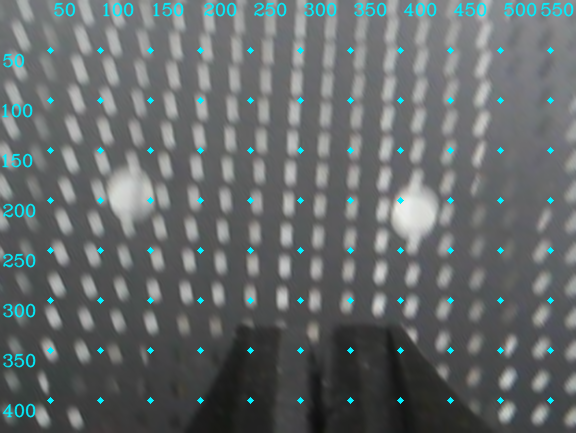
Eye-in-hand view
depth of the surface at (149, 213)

34 cm

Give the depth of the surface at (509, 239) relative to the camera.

35 cm

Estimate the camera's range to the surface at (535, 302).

34 cm

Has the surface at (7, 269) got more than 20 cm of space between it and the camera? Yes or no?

yes

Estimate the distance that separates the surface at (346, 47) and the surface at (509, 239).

14 cm

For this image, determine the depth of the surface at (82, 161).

34 cm

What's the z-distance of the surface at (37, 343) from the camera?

34 cm

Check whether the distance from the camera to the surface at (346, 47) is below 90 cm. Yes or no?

yes

